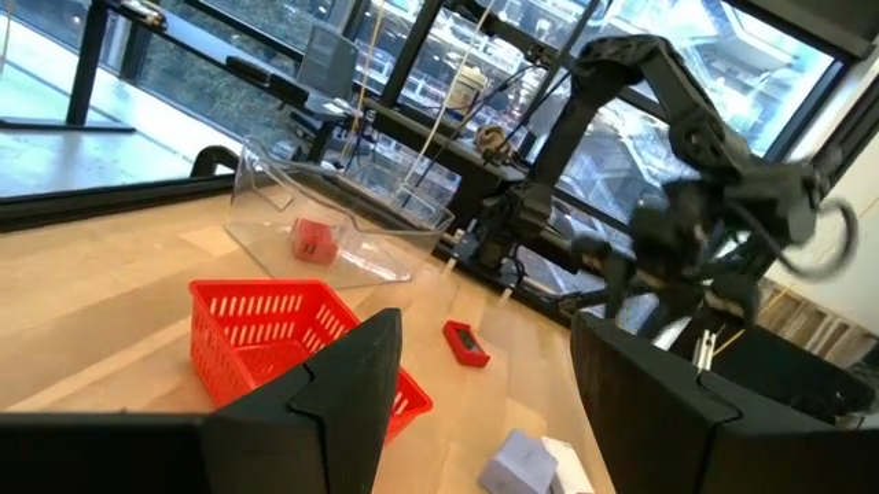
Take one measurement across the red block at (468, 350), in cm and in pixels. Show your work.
Real size ≈ 6.7 cm
Edge pixels: (449, 321), (479, 367)
Apparent size = √((479 - 449)² + (367 - 321)²) = 55 px
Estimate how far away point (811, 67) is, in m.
2.83
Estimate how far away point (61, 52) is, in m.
3.37
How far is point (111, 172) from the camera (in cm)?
234.1
